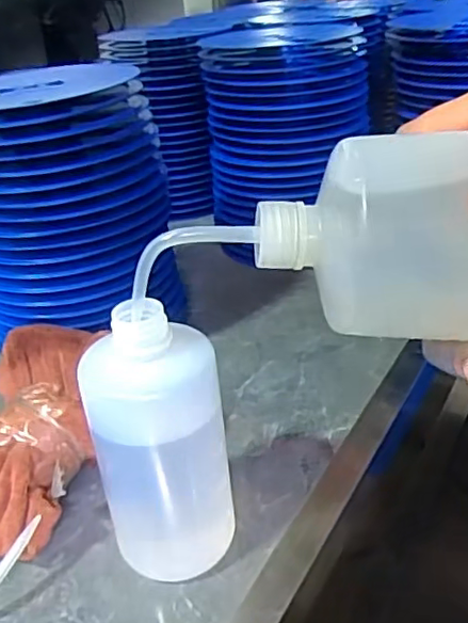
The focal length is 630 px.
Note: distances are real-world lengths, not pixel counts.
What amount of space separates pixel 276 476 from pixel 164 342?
167 millimetres

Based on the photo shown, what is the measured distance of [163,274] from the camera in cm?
56.8

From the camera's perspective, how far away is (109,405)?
306 millimetres

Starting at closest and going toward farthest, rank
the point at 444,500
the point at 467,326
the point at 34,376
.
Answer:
the point at 467,326 < the point at 34,376 < the point at 444,500

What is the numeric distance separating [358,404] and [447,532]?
488 mm

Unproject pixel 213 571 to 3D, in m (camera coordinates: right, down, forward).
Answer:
(-0.012, 0.150, 0.370)

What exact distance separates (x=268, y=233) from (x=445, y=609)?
705mm

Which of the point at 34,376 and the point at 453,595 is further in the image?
the point at 453,595

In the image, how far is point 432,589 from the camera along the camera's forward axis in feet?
2.69

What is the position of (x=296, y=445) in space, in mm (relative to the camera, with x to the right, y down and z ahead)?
(45, 96, 458)

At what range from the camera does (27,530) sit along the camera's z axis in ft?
1.18

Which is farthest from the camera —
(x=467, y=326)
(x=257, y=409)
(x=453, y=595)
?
(x=453, y=595)

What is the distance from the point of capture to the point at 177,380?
1.033ft

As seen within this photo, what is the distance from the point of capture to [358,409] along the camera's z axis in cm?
48.8

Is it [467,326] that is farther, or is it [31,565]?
[31,565]

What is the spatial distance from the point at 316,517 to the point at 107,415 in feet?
0.55

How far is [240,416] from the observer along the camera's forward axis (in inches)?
19.43

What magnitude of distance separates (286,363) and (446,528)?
484 mm

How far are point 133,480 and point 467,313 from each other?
0.647ft

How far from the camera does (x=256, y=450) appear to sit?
0.46 m

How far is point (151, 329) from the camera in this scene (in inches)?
12.14

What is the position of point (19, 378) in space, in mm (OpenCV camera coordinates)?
(-143, 44, 422)

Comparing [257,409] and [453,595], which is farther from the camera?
[453,595]
